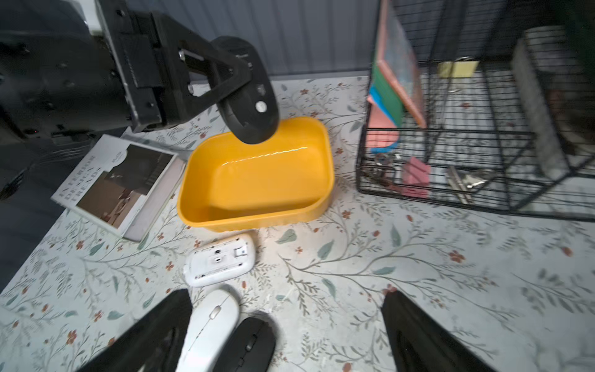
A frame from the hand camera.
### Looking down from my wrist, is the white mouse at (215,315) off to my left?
yes

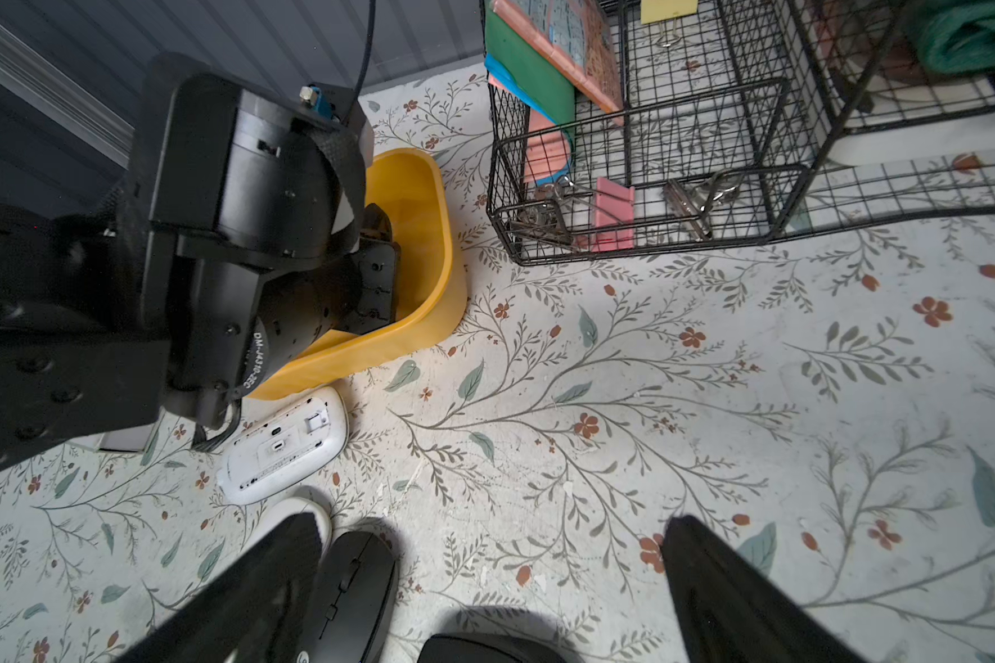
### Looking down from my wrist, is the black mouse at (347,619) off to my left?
yes

